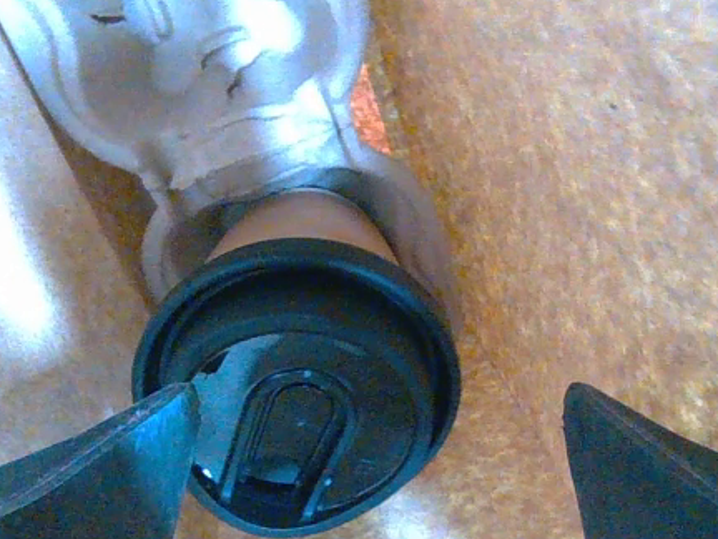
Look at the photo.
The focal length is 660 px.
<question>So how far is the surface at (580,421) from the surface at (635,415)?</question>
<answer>0.017 m</answer>
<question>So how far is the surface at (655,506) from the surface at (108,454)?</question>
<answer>0.086 m</answer>
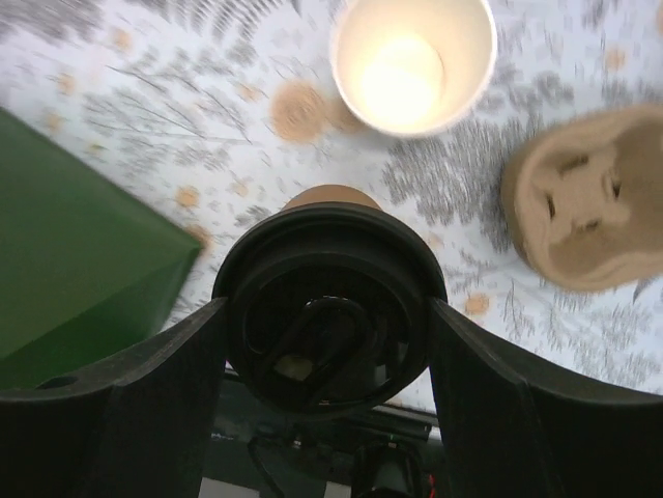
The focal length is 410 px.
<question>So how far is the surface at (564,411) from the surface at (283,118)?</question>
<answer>0.303 m</answer>
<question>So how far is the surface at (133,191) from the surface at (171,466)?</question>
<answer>0.310 m</answer>
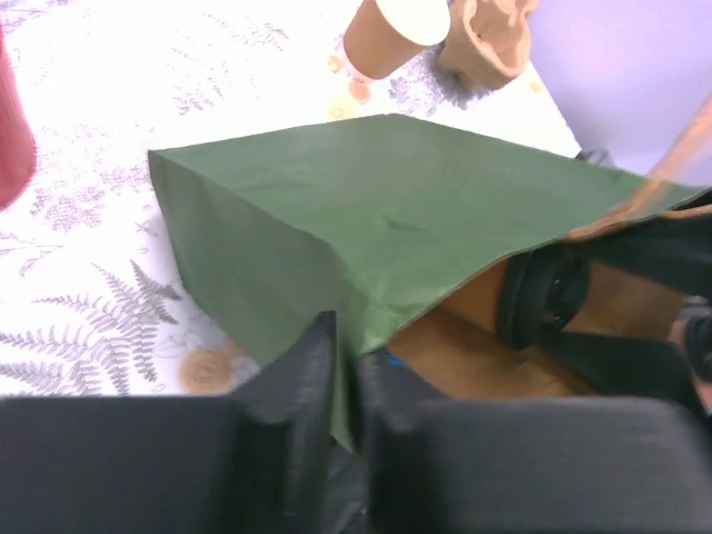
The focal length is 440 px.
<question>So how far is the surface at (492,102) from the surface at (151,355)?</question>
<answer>0.523 m</answer>
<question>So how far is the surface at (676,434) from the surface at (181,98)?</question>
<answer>0.415 m</answer>
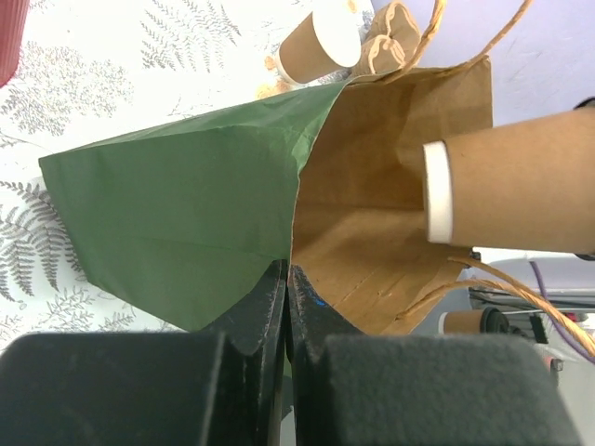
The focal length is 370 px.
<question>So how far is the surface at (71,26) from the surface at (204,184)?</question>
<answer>0.303 m</answer>
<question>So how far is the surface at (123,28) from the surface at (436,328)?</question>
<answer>0.696 m</answer>
